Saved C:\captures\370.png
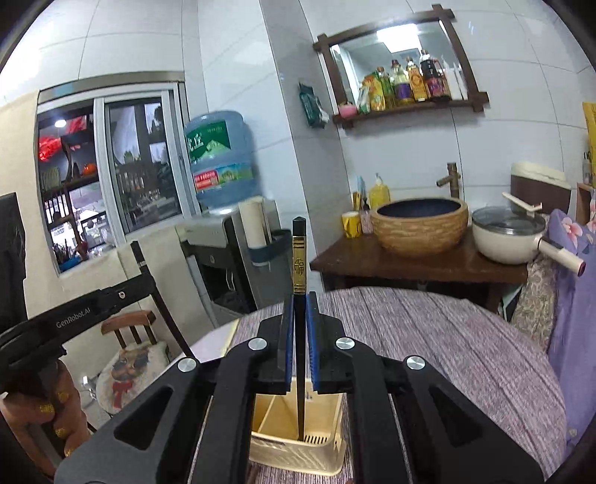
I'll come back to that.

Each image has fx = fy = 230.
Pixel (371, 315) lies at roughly 0.487 meters from the camera.
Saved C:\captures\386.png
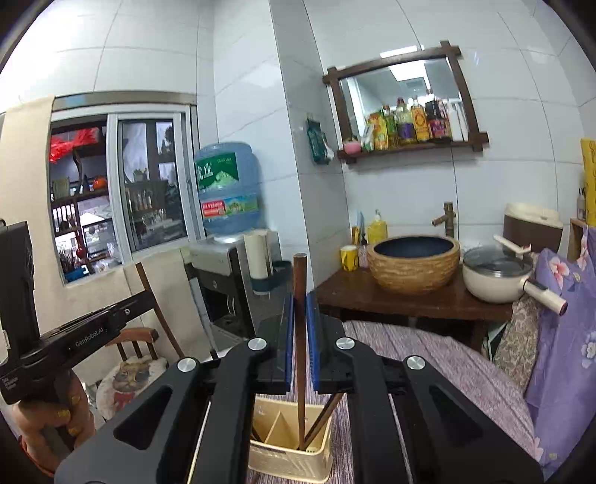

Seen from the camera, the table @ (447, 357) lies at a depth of 0.398 meters.
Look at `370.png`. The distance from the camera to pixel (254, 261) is 0.828 meters.
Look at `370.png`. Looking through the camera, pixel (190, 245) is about 0.971 meters away.
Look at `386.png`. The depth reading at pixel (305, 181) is 0.927 meters.
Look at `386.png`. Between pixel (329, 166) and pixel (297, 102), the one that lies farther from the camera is pixel (329, 166).
